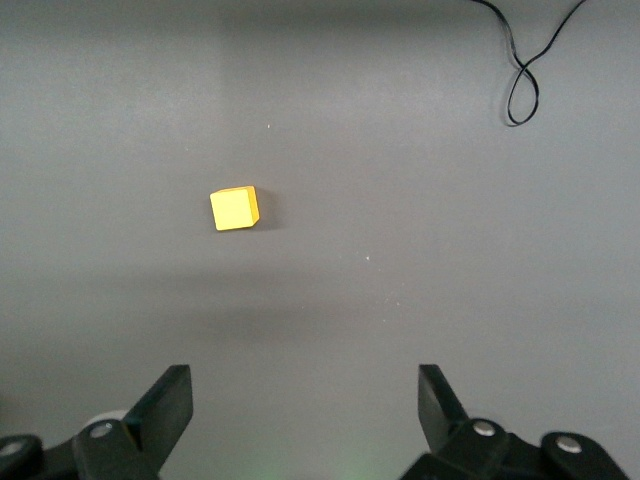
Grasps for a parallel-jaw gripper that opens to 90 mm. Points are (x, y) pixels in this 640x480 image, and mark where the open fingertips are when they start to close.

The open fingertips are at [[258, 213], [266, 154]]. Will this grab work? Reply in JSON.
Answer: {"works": false, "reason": "finger_hits_object"}

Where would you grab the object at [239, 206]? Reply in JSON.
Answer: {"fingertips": [[232, 235], [241, 178]]}

